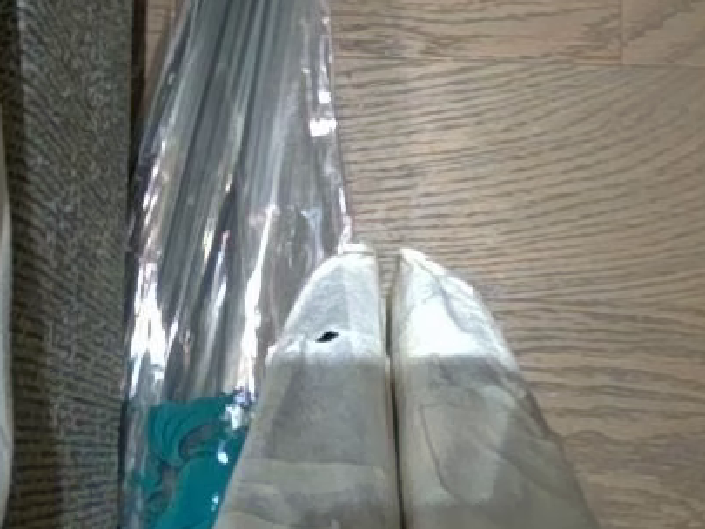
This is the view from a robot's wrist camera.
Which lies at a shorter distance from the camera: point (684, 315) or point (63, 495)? point (63, 495)
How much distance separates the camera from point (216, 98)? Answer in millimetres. approximately 597 mm
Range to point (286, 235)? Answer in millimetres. approximately 588 mm
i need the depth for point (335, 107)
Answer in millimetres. approximately 611 mm
